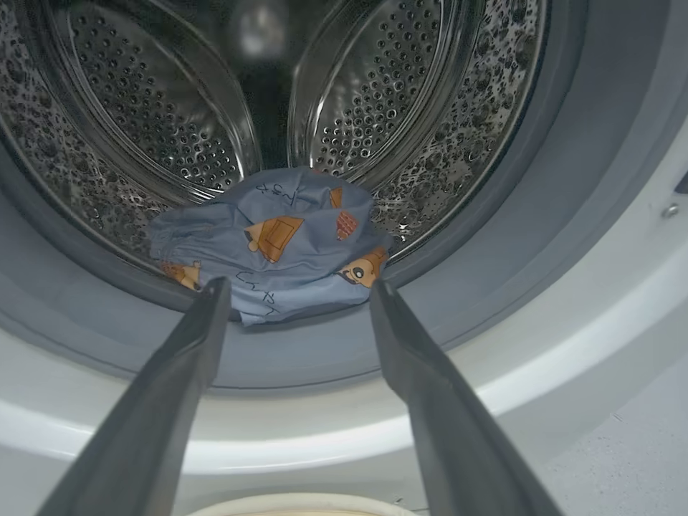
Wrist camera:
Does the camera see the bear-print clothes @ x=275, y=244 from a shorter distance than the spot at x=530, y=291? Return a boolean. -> False
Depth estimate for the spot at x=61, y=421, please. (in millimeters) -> Maybe 214 mm.
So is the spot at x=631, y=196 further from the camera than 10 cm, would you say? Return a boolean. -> True
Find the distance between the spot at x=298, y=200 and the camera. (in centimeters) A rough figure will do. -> The depth is 27 cm.
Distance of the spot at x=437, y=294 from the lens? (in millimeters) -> Roughly 226 mm from the viewpoint.
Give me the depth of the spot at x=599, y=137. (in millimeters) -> Approximately 155 mm.
